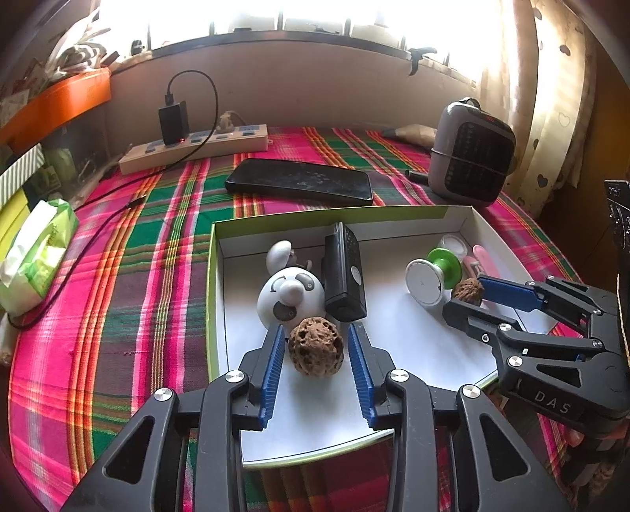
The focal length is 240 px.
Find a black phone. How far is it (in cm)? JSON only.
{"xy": [301, 181], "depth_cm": 24.8}
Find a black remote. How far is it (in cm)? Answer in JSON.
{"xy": [343, 275], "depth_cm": 14.0}
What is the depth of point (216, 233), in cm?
15.8
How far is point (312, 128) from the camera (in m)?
0.430
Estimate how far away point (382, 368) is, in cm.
8.4
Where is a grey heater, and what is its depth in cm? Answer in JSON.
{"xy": [470, 151], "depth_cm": 22.4}
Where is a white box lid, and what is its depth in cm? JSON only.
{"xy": [321, 420], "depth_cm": 10.9}
